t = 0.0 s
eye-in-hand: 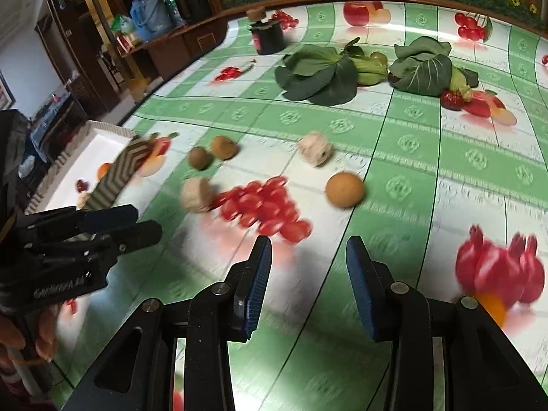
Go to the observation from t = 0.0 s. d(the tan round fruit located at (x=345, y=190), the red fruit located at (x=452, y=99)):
6.9 in
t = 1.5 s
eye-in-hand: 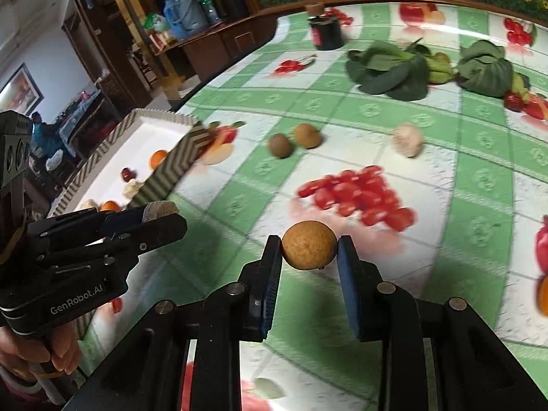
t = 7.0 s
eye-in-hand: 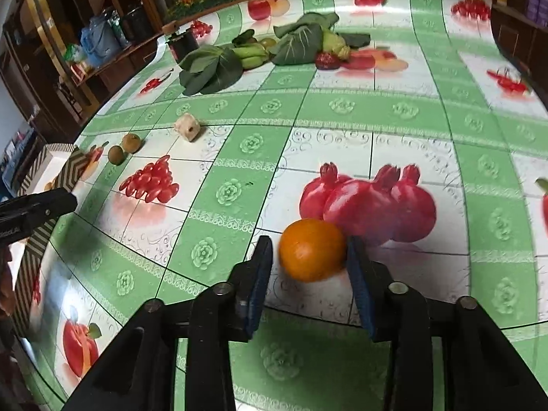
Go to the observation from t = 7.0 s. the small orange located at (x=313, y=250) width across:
1.3 in
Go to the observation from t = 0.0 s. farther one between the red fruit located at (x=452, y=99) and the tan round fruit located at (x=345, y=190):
The red fruit
